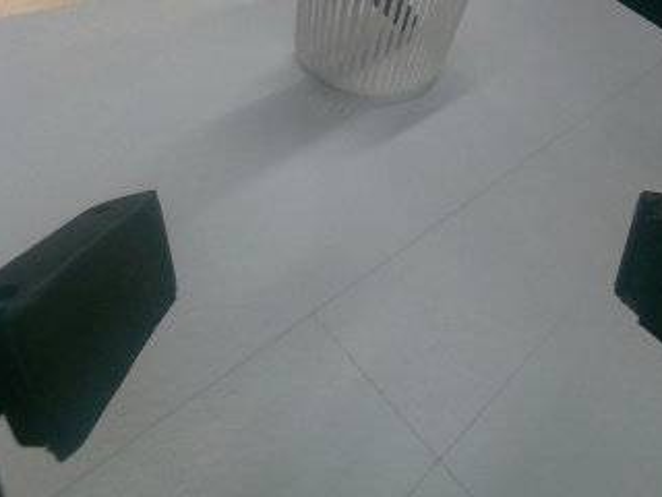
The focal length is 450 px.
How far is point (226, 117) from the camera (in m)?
0.297
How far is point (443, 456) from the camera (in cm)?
20.8
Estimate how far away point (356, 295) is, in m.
0.245
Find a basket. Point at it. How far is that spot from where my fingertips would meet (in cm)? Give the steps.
Where the fingertips would meet: pixel (386, 229), depth ≈ 10.8 cm
Basket: pixel (383, 48), depth ≈ 29.7 cm
Forward = object depth − fingertip depth = 29.7 − 10.8 = 18.9 cm
Right of the fingertips ≈ 0.7 cm
Down from the fingertips ≈ -12.8 cm
Straight-line distance = √(forward² + right² + down²) = √(18.9² + 0.7² + (-12.8)²) = 22.8 cm
